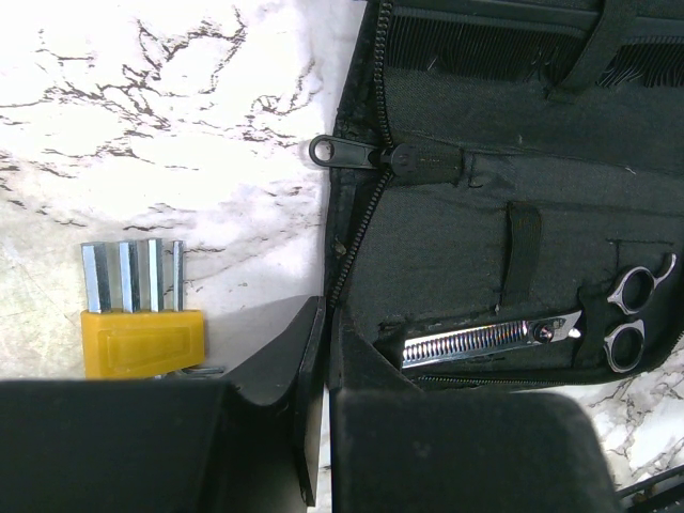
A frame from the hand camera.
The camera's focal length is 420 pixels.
In the photo, the yellow holder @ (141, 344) is found to the left of the gripper.
